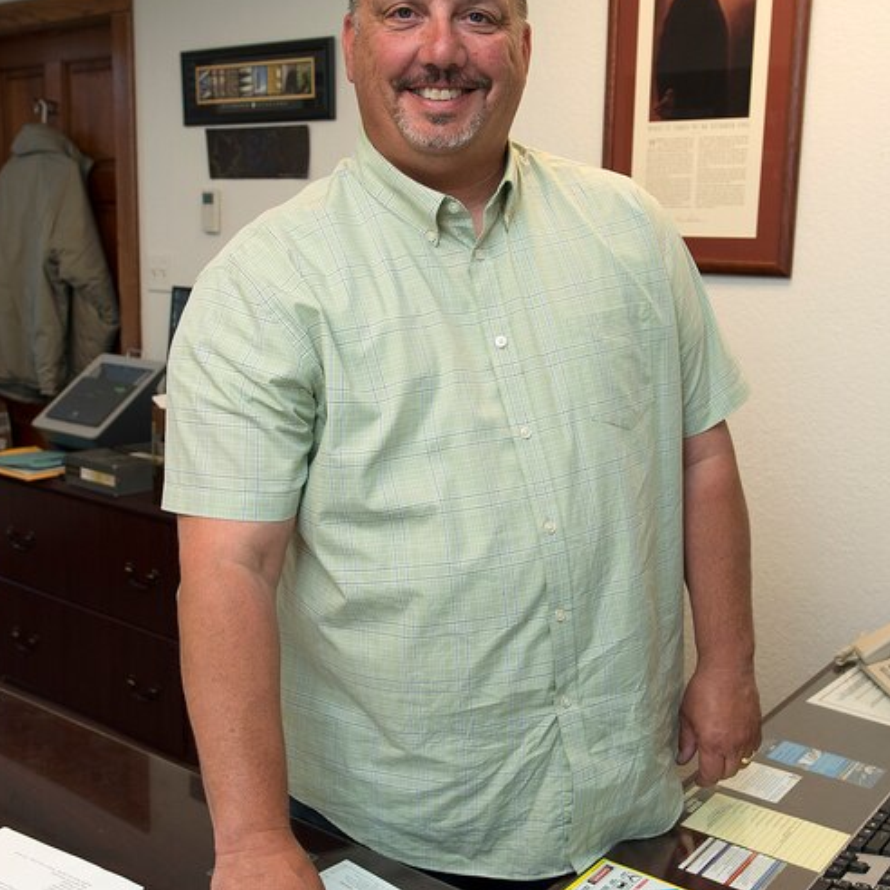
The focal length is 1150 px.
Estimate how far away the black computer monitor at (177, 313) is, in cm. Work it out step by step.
Edges: (189, 286), (167, 350)
Real size ≈ 20.3 cm
Apparent size = √((189 − 167)² + (350 − 286)²) = 68 px
Distance = focal length × real size ÷ apparent size = 1150 × 20.3 ÷ 68 = 343.3 cm
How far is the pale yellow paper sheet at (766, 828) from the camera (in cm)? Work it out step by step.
Edges: (694, 810), (837, 856)
Real size ≈ 17.8 cm
Apparent size = √((837 − 694)² + (856 − 810)²) = 150 px
Distance = focal length × real size ÷ apparent size = 1150 × 17.8 ÷ 150 = 136.5 cm
